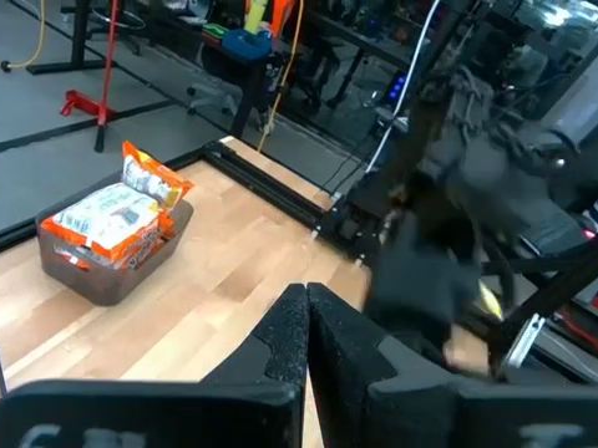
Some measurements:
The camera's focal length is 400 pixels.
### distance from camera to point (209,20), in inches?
Looks like 87.1 in.

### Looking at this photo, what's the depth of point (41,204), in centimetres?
Around 170.6 cm.

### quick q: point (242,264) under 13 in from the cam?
nope

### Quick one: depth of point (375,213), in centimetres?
80.0 cm, roughly.

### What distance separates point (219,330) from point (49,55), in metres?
Straight line: 3.059 m.

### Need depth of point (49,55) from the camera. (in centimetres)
That's 273.1 cm.

